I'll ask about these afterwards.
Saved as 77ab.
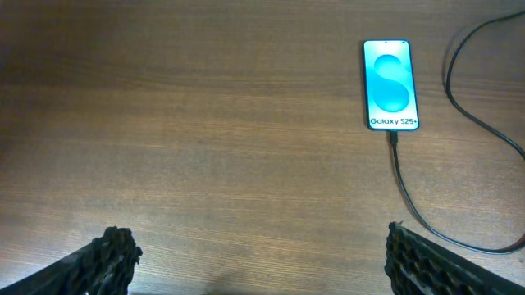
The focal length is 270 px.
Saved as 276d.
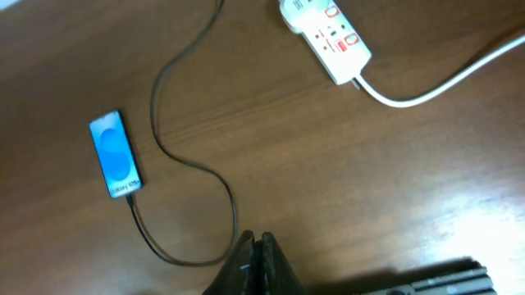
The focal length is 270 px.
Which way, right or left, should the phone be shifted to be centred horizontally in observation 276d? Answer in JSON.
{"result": "right"}
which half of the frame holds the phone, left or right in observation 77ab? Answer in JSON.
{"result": "right"}
